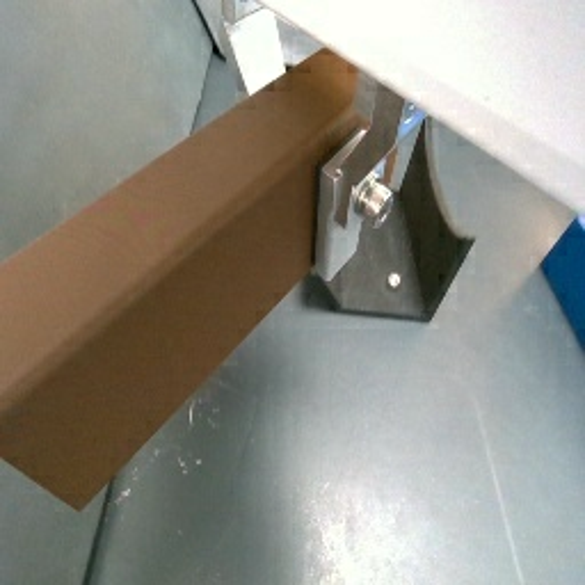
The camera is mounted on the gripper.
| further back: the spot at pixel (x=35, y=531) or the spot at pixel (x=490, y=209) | the spot at pixel (x=490, y=209) |
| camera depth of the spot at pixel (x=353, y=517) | 21.9 centimetres |
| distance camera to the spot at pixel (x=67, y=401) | 7.8 centimetres |
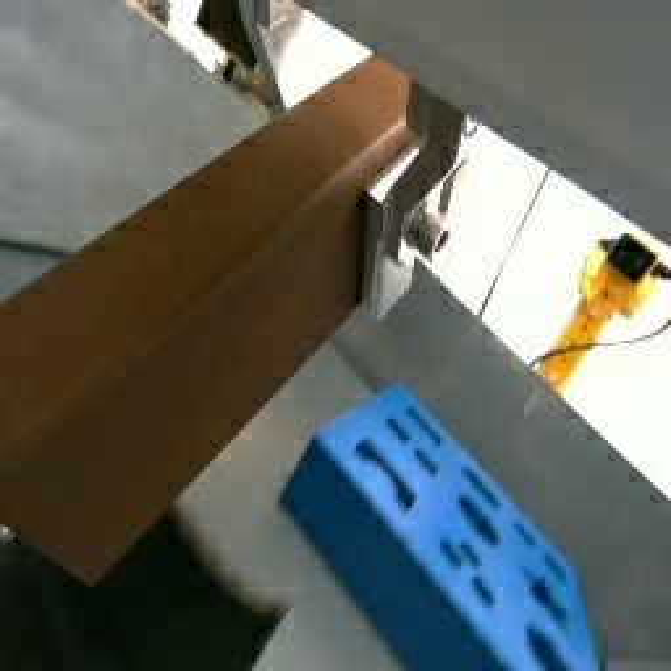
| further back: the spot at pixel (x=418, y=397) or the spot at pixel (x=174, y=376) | the spot at pixel (x=418, y=397) |
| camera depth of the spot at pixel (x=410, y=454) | 35.5 centimetres |
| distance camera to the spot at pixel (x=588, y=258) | 51.9 centimetres |
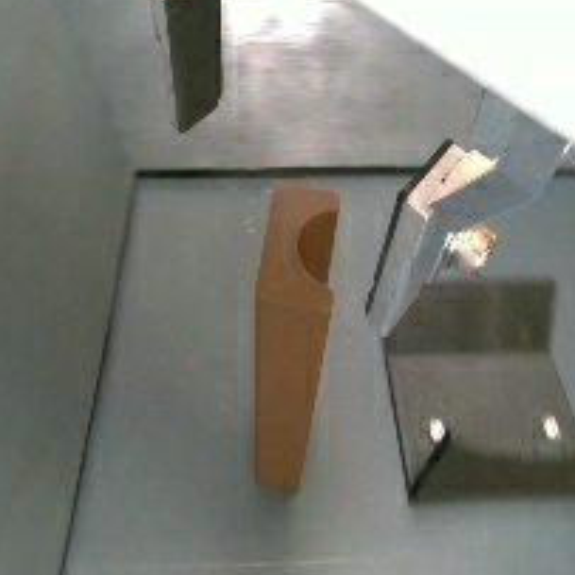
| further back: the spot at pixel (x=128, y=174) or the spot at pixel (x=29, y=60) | the spot at pixel (x=128, y=174) |
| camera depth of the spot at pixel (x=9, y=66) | 31.1 centimetres |
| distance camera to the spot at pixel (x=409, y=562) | 26.7 centimetres |
